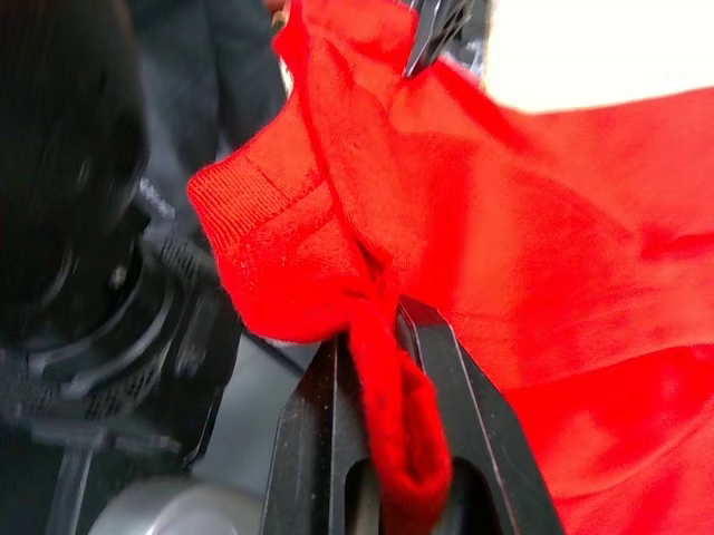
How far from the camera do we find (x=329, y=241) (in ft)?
0.300

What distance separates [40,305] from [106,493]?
0.133 meters

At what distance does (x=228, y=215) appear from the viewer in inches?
3.67

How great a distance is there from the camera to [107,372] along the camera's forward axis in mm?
209

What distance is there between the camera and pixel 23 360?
0.189 m

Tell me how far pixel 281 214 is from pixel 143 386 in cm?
16.8

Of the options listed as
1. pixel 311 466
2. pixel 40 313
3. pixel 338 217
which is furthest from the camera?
pixel 40 313

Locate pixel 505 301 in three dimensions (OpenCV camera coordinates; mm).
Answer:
(38, 9, 112)

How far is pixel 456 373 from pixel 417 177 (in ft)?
0.231

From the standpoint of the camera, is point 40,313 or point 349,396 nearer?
point 349,396

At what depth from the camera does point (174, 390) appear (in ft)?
0.749

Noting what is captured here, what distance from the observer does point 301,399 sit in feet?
0.217

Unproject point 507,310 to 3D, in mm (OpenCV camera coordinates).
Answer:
(38, 12, 111)

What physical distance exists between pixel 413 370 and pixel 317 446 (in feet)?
0.058

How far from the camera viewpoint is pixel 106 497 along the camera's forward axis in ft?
0.740

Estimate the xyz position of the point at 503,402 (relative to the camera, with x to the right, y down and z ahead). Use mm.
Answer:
(23, 21, 67)

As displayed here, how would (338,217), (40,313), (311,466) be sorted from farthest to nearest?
(40,313) > (338,217) > (311,466)

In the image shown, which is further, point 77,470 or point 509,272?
point 77,470

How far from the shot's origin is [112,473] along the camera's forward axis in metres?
0.230

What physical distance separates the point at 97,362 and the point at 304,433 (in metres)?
0.184

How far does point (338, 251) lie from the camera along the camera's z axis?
9.0cm

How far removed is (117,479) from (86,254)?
150mm

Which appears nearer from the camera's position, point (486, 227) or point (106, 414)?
point (486, 227)
